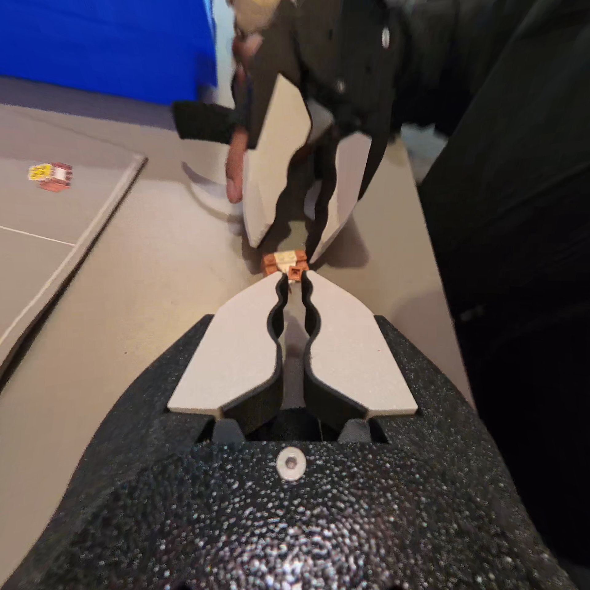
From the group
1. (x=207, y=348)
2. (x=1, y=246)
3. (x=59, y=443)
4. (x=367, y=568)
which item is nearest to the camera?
(x=367, y=568)

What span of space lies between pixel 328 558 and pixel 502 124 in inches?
12.08

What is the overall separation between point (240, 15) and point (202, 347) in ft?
1.134

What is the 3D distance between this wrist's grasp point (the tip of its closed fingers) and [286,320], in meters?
0.045

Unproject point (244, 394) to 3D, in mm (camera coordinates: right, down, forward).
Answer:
(-14, 26, 66)

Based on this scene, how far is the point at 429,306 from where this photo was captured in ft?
0.728

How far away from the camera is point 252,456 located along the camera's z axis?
0.164 ft

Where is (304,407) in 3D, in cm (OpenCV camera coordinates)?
(0.6, 7.1, 15.6)

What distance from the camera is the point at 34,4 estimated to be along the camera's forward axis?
0.158 meters

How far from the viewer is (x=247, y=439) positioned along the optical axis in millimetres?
140

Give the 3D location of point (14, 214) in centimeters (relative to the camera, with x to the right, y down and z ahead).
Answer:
(-17.1, -4.9, 15.1)

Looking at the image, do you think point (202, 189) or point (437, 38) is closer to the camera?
point (202, 189)

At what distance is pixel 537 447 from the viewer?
0.175m

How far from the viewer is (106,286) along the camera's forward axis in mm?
152

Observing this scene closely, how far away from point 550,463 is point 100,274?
32.3 cm

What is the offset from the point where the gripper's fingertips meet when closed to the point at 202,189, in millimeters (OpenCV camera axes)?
(-75, -75, 60)

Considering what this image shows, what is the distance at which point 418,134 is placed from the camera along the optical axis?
36.4 cm

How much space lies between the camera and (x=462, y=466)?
2.06 inches

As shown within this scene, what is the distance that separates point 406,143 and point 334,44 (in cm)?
24.9

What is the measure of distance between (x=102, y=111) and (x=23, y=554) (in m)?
0.283

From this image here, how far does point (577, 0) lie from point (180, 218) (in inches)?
13.04

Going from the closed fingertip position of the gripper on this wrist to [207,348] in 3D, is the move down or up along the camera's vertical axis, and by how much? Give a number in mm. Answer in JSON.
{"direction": "down", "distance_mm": 28}

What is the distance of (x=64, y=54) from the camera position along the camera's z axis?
184 mm

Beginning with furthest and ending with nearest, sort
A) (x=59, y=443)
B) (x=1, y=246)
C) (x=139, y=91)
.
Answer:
1. (x=139, y=91)
2. (x=1, y=246)
3. (x=59, y=443)

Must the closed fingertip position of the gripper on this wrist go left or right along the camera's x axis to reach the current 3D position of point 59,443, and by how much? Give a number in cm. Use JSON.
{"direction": "left", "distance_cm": 11.1}

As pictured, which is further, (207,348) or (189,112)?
(189,112)
